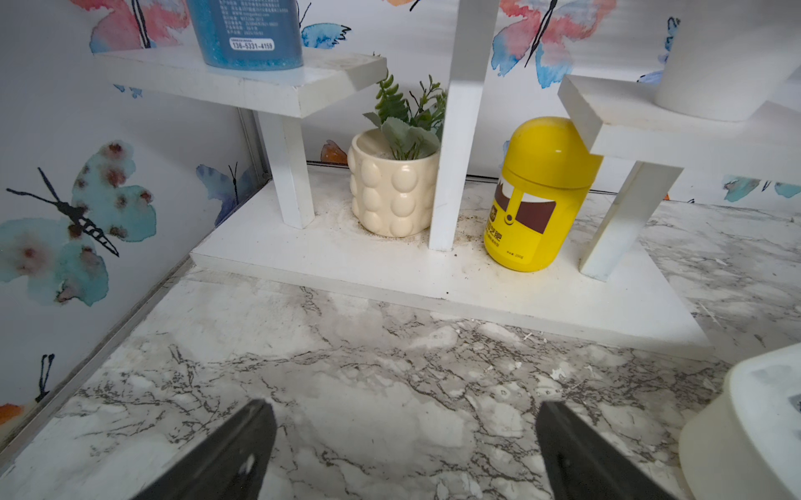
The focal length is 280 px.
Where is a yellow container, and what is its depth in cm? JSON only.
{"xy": [549, 172], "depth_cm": 21.3}
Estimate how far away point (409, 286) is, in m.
0.253
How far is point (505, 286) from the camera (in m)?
0.261
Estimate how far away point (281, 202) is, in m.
0.288
